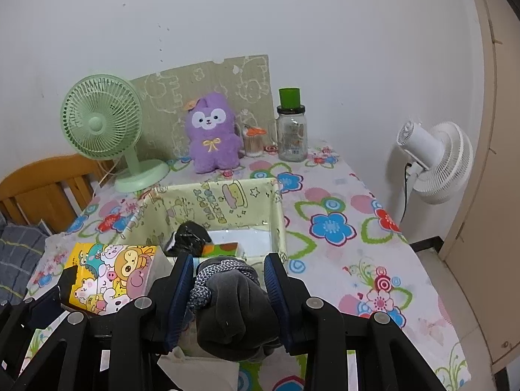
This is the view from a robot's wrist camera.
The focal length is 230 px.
1. Planning a pinch grasp on the purple plush toy at x=214, y=147: how wide is it? Tell me briefly.
Maybe 12.3 cm.
2. How far off is the green lid at x=288, y=94 from whoever took this picture? Tell me briefly.
I'd estimate 48.5 cm.
3. Distance of the purple plush toy at x=214, y=147 from the lens? Tell me briefly.
Approximately 56.1 cm.
